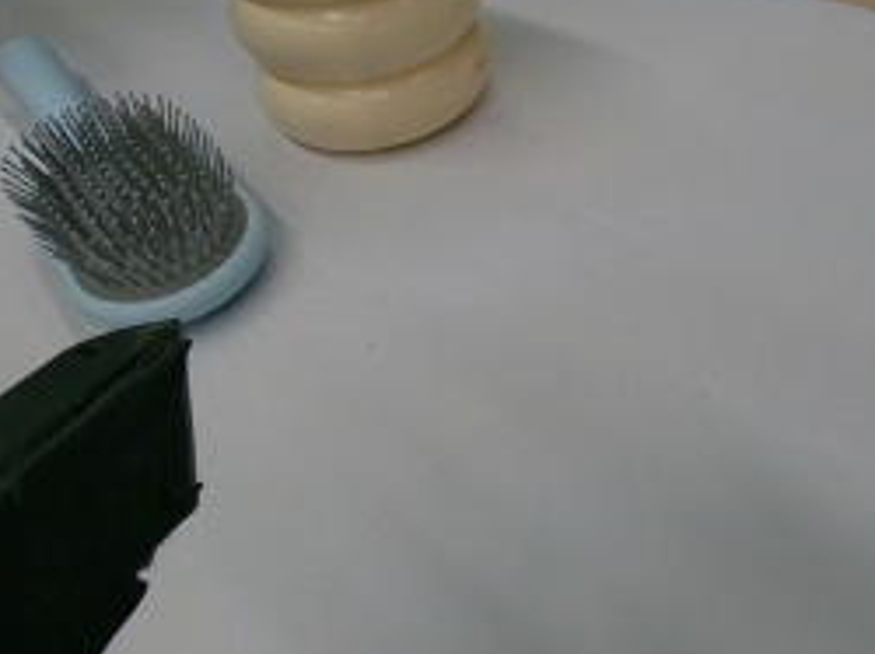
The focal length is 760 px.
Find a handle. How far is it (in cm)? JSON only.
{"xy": [36, 78], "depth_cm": 34.5}
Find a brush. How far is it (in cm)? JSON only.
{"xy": [138, 208], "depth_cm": 25.2}
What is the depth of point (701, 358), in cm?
22.5
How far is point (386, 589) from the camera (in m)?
0.187
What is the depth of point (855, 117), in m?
0.300
